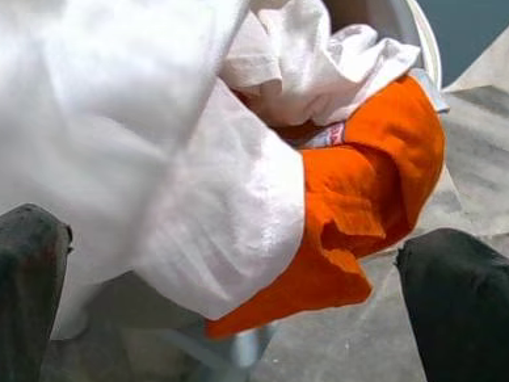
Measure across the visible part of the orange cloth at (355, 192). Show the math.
Physical span ≈ 15.0 cm
Endpoints: (289, 314), (415, 83)
Span in pixels = √((415 − 289)² + (314 − 83)²) = 263 px
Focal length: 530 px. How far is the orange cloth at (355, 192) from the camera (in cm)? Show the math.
Depth = focal length × physical span ÷ span in pixels = 530 × 15.0 ÷ 263 = 30.2 cm
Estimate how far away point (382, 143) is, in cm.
28.1
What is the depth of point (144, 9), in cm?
24.7
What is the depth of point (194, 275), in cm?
25.3
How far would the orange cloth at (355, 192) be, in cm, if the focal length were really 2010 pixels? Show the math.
Depth = focal length × physical span ÷ span in pixels = 2010 × 15.0 ÷ 263 = 114.6 cm
